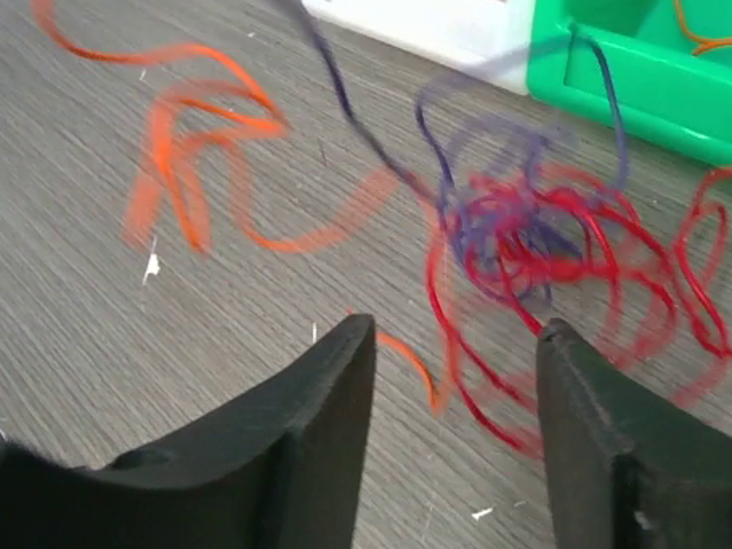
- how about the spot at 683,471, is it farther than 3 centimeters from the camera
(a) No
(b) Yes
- b
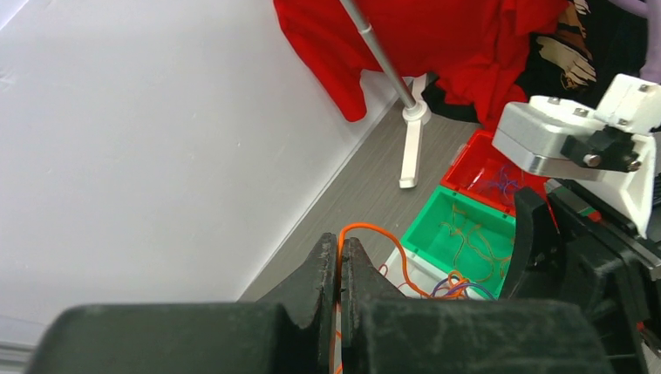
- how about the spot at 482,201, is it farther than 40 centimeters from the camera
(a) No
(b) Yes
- b
